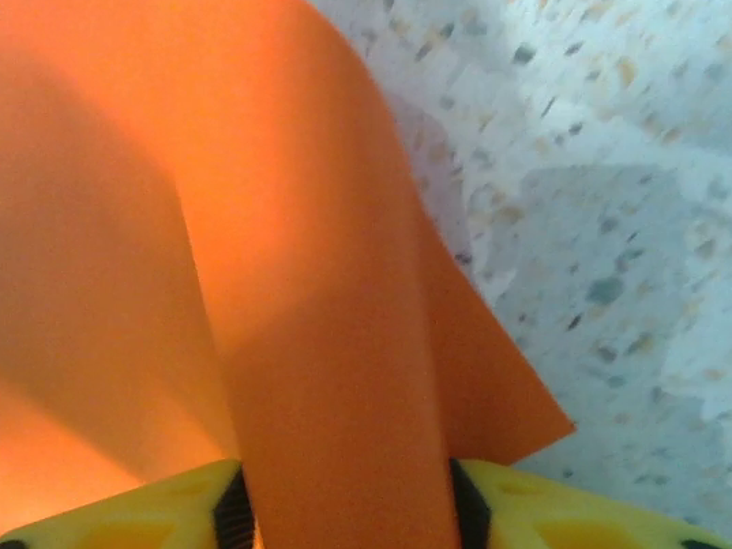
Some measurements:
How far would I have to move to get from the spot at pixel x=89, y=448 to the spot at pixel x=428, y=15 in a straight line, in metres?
Roughly 0.117 m.
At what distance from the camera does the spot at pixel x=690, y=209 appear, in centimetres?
Approximately 7.9 cm.
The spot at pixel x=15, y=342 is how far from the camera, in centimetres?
It's about 12.7 cm away.
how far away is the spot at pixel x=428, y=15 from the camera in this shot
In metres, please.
Estimated at 0.090 m.
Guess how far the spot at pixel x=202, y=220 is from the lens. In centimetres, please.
8.6 cm from the camera.
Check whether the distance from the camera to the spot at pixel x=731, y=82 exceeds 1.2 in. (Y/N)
Y
